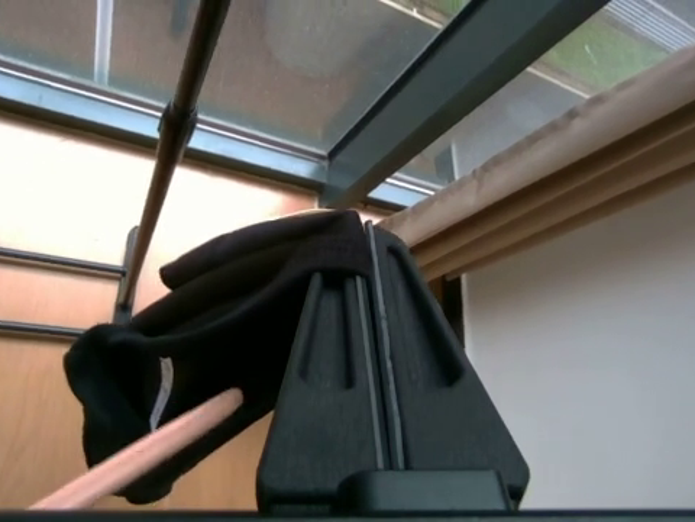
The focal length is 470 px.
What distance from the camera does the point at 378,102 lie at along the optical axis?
4.010 feet

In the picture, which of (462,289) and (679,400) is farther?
(462,289)

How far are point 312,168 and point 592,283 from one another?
0.80 meters

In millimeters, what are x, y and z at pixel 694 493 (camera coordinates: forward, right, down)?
(830, 593, 398)

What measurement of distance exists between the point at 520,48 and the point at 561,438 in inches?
31.96

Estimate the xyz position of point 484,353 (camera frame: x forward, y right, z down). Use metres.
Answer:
(1.307, 0.372, 0.250)

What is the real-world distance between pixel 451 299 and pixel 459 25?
76.6 cm

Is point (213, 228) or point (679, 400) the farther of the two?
point (213, 228)

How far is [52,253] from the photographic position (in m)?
1.01

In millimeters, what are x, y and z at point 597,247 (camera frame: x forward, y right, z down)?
(1073, 555, -31)

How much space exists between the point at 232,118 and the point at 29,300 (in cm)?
67.8

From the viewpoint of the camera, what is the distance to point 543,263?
119.5 centimetres

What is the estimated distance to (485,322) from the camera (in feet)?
4.38

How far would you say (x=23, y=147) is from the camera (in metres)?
1.04

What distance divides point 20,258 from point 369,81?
2.942ft

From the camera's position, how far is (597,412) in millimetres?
1000

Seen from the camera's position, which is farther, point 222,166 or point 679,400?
point 222,166

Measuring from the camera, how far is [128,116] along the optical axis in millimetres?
1178

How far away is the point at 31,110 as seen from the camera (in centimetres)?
106.6

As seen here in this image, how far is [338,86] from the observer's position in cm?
119.4

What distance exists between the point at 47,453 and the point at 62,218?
1.640 ft
